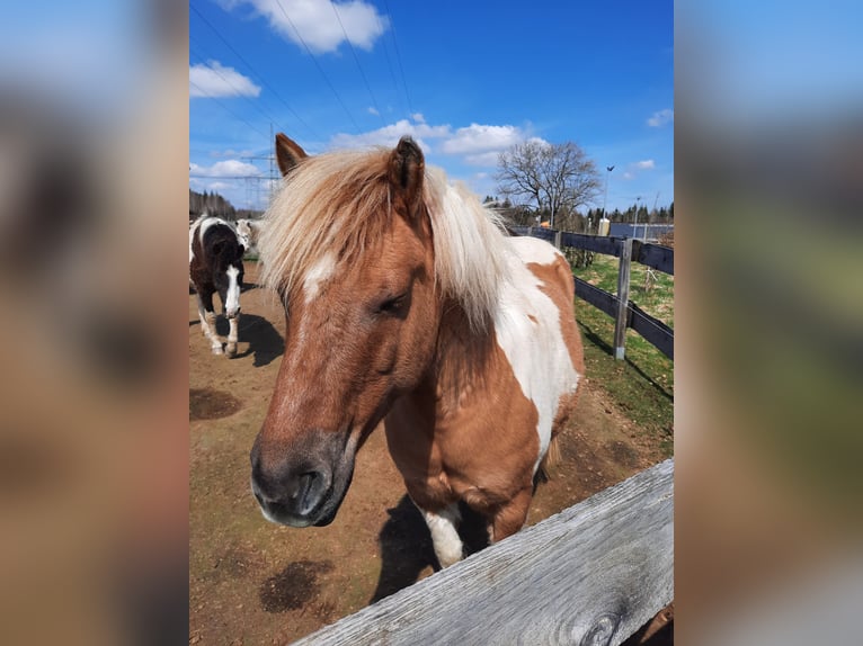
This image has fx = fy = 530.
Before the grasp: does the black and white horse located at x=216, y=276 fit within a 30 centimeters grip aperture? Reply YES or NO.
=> NO
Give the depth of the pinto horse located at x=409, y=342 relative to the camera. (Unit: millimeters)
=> approx. 1325 millimeters
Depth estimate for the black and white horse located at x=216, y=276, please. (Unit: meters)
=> approx. 4.526 meters
